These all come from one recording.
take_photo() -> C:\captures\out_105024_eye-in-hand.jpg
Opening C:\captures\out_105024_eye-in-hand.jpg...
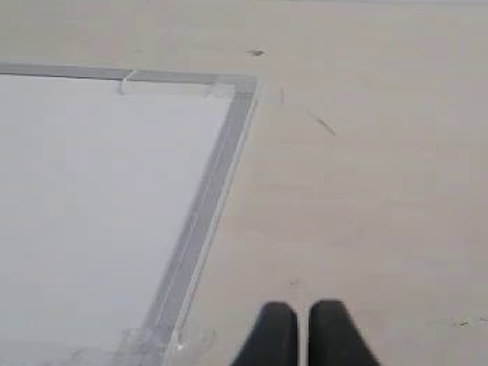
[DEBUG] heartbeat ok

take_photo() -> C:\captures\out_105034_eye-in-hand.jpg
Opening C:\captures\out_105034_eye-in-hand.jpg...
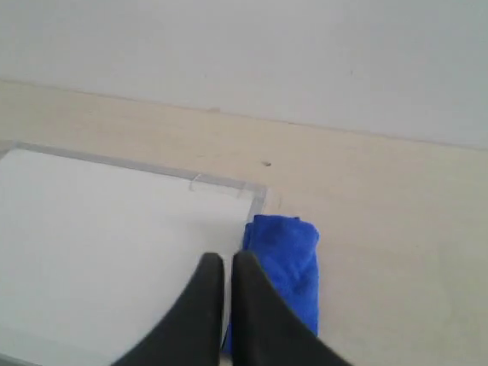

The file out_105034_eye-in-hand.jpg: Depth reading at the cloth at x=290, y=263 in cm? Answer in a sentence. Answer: The cloth at x=290, y=263 is at a depth of 43.7 centimetres.
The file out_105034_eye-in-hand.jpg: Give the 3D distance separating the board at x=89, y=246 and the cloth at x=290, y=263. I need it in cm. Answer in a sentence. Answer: The distance separating the board at x=89, y=246 and the cloth at x=290, y=263 is roughly 23.4 centimetres.
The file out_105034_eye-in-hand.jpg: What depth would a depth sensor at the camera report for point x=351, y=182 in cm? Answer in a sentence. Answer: In camera coordinates, point x=351, y=182 has a depth of 58.5 centimetres.
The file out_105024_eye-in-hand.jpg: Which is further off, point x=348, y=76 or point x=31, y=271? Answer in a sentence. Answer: Between point x=348, y=76 and point x=31, y=271, the greater distance from the camera belongs to point x=348, y=76.
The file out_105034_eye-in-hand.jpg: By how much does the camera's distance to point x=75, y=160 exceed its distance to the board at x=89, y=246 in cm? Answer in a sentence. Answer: With the board at x=89, y=246 set to zero depth, point x=75, y=160 sits at 12.2 centimetres.
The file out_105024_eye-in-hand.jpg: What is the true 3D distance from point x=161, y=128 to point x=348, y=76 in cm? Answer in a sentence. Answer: The direct distance between point x=161, y=128 and point x=348, y=76 works out to 15.5 centimetres.
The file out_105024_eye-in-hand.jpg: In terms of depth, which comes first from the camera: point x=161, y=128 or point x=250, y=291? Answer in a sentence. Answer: Of point x=161, y=128 and point x=250, y=291, nearest the camera position is point x=250, y=291.
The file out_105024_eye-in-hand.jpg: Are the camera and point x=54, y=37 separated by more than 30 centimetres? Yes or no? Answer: Yes.
